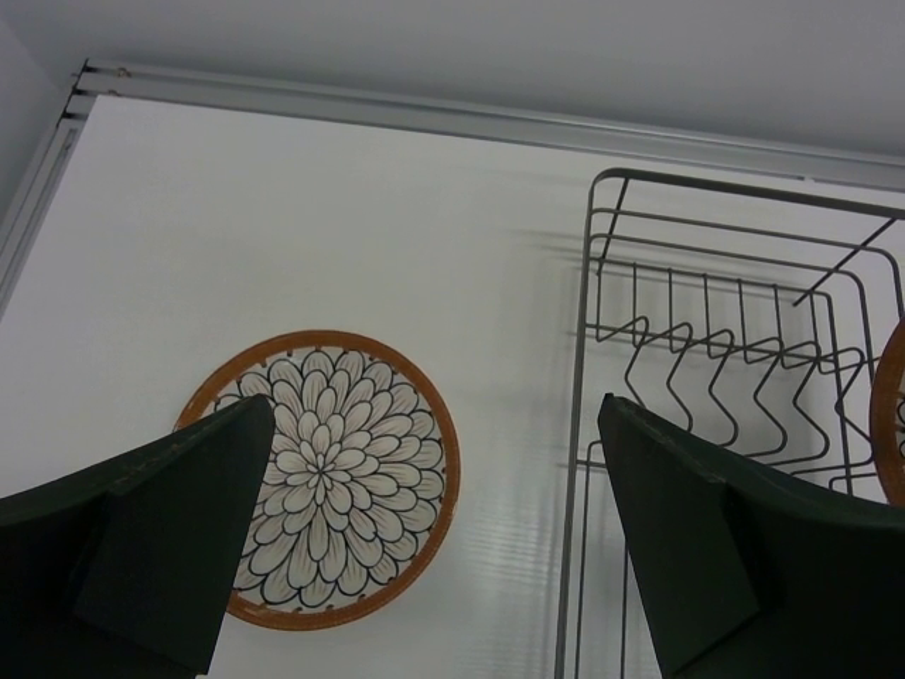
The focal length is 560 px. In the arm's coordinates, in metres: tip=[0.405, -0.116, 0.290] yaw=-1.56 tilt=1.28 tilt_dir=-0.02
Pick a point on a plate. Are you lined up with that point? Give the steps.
Plate: at (359, 488)
Going straight down, the gripper lands at: (420, 516)
Gap right in the picture ≈ -0.044 m
Gap up in the picture ≈ 0.021 m
Picture right, in the arm's axes = (cos(yaw), sin(yaw)) = (cos(-1.56), sin(-1.56)) = (0.011, -1.000)
Picture up, in the arm's axes = (-sin(yaw), cos(yaw)) = (1.000, 0.011)
Move = gap right * picture right + gap up * picture up = -0.044 * (0.011, -1.000) + 0.021 * (1.000, 0.011) = (0.021, 0.044) m
Target = tip + move = (0.405, -0.116) + (0.021, 0.044) = (0.426, -0.072) m
Distance to move = sqrt(0.021^2 + 0.044^2) = 0.049 m
Lined up (within 0.02 m)? 0.049 >= 0.02, so no
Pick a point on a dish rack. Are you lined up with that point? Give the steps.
Dish rack: at (740, 310)
Going straight down, the gripper lands at: (420, 516)
Gap right in the picture ≈ 0.275 m
Gap up in the picture ≈ 0.170 m
Picture right, in the arm's axes = (cos(yaw), sin(yaw)) = (cos(-1.56), sin(-1.56)) = (0.011, -1.000)
Picture up, in the arm's axes = (-sin(yaw), cos(yaw)) = (1.000, 0.011)
Move = gap right * picture right + gap up * picture up = 0.275 * (0.011, -1.000) + 0.170 * (1.000, 0.011) = (0.173, -0.273) m
Target = tip + move = (0.405, -0.116) + (0.173, -0.273) = (0.578, -0.389) m
Distance to move = sqrt(0.173^2 + (-0.273)^2) = 0.323 m
Lined up (within 0.02 m)? 0.323 >= 0.02, so no
